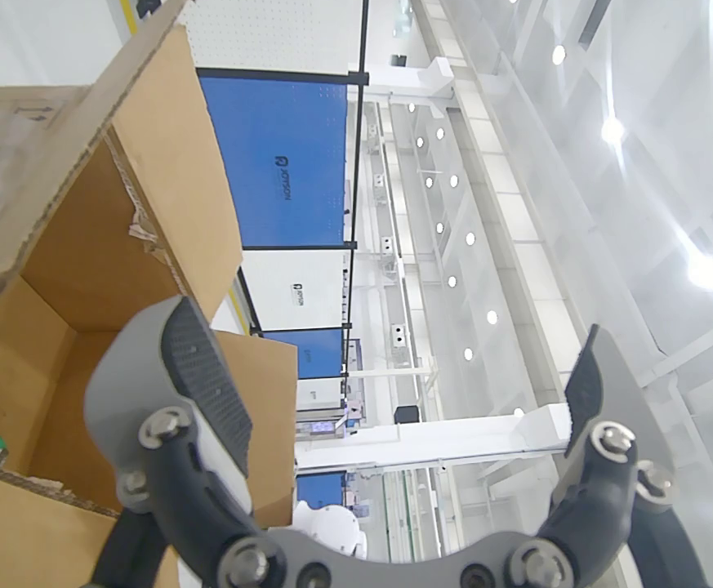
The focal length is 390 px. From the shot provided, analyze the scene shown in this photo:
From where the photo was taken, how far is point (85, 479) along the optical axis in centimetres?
40.4

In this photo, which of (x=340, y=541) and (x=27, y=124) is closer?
(x=27, y=124)

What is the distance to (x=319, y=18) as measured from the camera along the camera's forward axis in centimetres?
203.9

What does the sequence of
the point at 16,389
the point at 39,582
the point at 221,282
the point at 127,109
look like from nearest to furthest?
the point at 39,582, the point at 127,109, the point at 16,389, the point at 221,282

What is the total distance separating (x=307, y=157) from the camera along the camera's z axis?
2706 millimetres

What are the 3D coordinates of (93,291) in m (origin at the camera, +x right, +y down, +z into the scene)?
(-0.284, -0.003, 0.442)

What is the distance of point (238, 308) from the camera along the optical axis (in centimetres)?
406.0

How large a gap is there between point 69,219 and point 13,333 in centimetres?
14.2

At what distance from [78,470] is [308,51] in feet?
7.588

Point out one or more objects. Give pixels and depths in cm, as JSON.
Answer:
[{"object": "box", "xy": [66, 221], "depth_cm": 35.9}]

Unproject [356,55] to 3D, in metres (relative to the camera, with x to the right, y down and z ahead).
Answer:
(-0.001, -1.320, 2.192)

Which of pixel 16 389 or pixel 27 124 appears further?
pixel 16 389

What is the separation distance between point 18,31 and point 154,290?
138.5 centimetres

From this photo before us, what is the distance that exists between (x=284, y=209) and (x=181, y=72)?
9.154 ft

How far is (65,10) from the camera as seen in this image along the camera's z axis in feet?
4.788

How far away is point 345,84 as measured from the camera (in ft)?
7.594

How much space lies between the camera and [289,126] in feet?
8.274

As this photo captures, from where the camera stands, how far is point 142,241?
1.263 feet
